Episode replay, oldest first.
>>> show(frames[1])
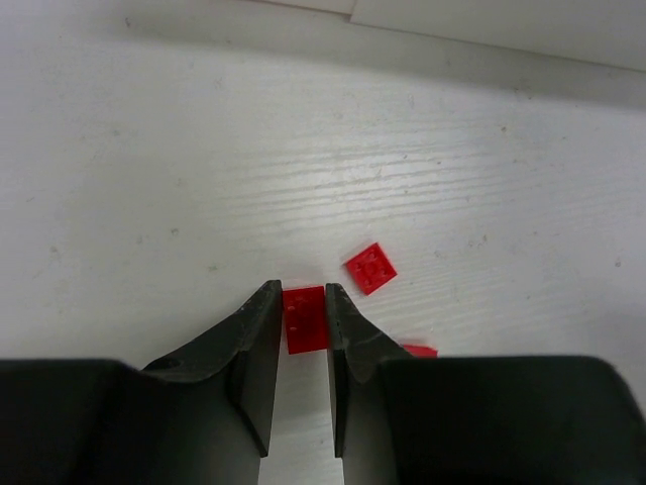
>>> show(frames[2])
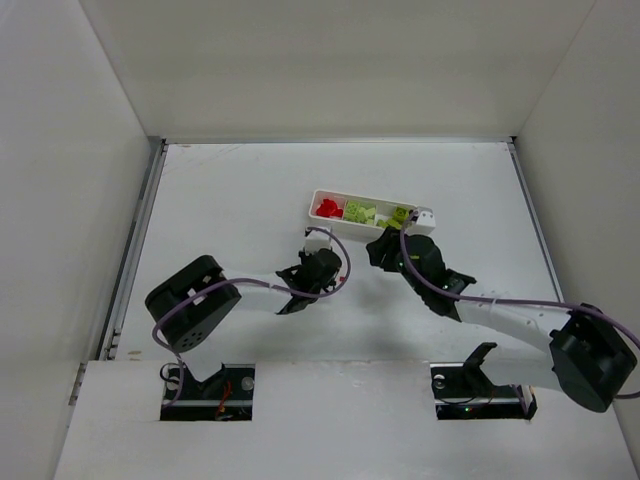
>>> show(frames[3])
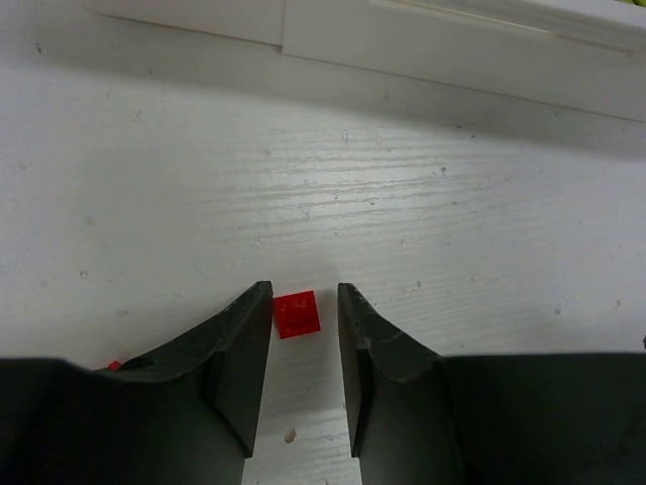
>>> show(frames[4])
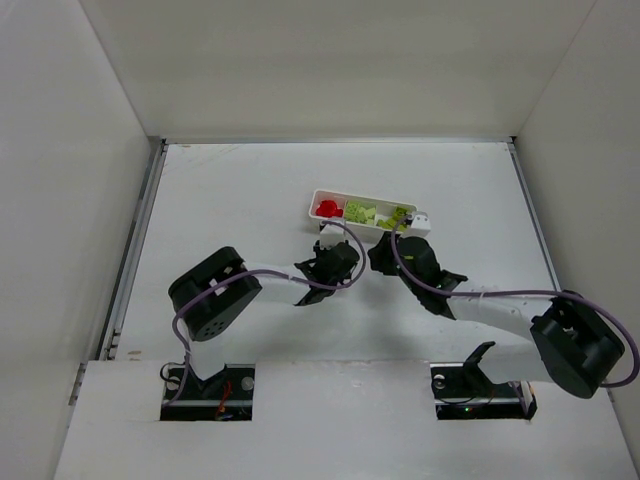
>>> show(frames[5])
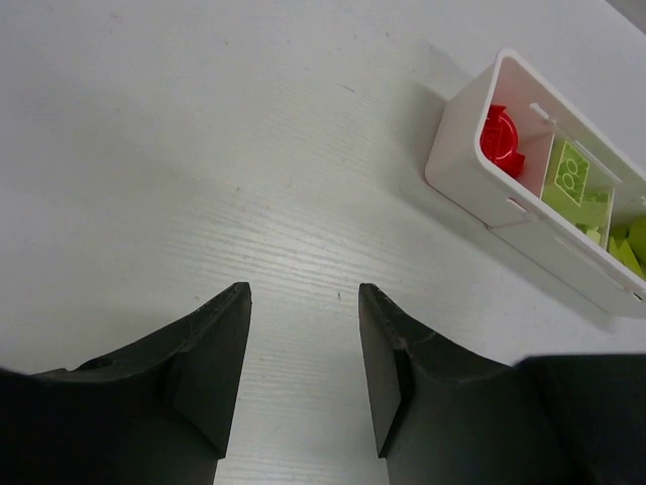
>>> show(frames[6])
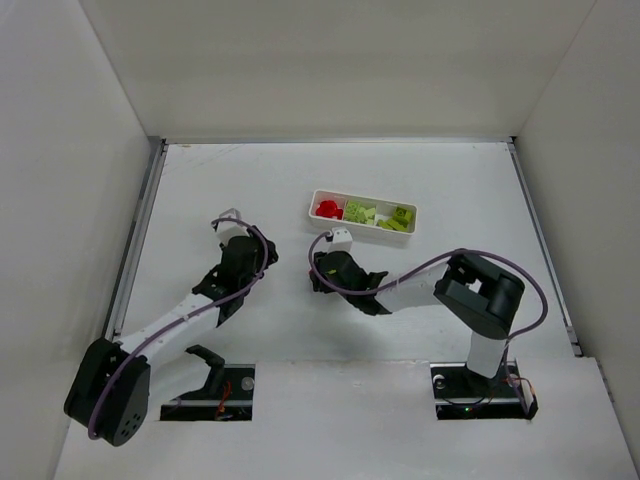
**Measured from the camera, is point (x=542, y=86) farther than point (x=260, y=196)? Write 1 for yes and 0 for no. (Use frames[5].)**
1

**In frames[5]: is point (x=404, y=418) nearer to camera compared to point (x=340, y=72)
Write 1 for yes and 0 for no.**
1

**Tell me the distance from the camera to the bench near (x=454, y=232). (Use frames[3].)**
17.1cm

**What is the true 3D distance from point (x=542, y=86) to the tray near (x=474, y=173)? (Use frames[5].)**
9.4cm

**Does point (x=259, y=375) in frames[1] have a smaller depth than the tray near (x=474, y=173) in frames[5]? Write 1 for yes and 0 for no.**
1

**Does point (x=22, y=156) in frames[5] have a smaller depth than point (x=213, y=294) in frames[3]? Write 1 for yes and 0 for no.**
0

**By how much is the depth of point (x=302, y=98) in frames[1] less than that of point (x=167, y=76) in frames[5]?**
6.3cm

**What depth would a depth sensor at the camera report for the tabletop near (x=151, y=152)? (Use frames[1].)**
15.2cm

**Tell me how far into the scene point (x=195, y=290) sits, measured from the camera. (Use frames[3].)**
15.0cm

